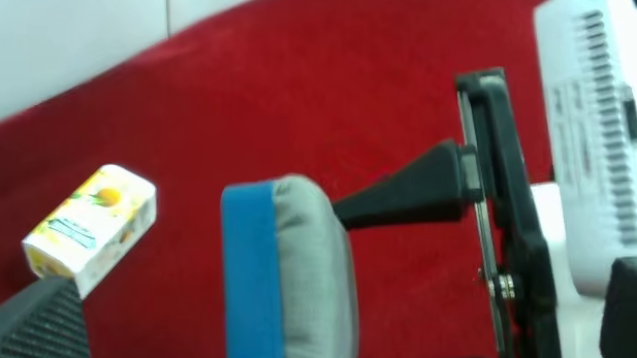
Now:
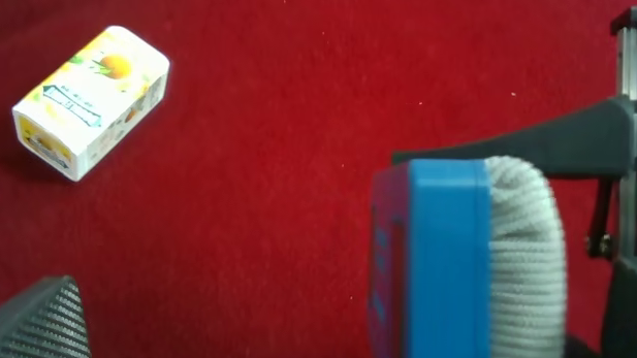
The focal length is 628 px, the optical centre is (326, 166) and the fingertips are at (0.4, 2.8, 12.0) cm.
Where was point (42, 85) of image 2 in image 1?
[47, 219]
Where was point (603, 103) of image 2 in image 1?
[435, 148]
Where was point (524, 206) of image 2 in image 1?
[294, 205]
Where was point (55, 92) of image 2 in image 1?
[58, 224]
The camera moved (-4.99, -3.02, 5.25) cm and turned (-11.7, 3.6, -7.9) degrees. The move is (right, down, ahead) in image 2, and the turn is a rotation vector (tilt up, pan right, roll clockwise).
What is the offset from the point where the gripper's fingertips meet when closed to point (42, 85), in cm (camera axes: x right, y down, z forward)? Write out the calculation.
Same point in image 1: (47, 219)
Lens distortion: small
Corrected for the turn = (47, 219) rotated by (11.7, -3.6, 7.9) degrees = (-1, 47)
Disparity in x = -1 - 42 = -43 px
Pixels from centre = -1 - 326 = -327 px
Depth = (focal length * move right - pixels from centre * move ahead) / disparity = (628 * (-4.99) - (-327) * 5.25) / (-43) = (-3133.72 - (-1716.75)) / (-43) = -1416.97 / (-43) = 33.0 cm
Right of the camera: about -14.7 cm
Down from the camera: about -4.2 cm
From the fingertips = (right, down, depth) - fingertips = (-14.7, -4.2, 33.0) - (0.4, 2.8, 12.0) = (-15.1, -7.0, 21.0) cm
Would the fingertips close on that exact spot? no
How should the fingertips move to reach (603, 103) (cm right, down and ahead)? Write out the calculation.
Same point in image 1: (435, 148)
Lens distortion: small
Corrected for the turn = (435, 148) rotated by (11.7, -3.6, 7.9) degrees = (407, 31)
Disparity in x = 407 - 603 = -196 px
Pixels from centre = 407 - 326 = 81 px
Depth = (focal length * move right - pixels from centre * move ahead) / disparity = (628 * (-4.99) - 81 * 5.25) / (-196) = (-3133.72 - 425.25) / (-196) = -3558.97 / (-196) = 18.2 cm
Right of the camera = (x - centre x) * depth / focal length = (603 - 326) * 18.2 / 628 = 8.0 cm
Down from the camera = (y - centre y) * depth / focal length = (103 - 166) * 18.2 / 628 = -1.8 cm
From the fingertips = (right, down, depth) - fingertips = (8.0, -1.8, 18.2) - (0.4, 2.8, 12.0) = (7.6, -4.6, 6.2) cm
Would the fingertips close on that exact spot? no
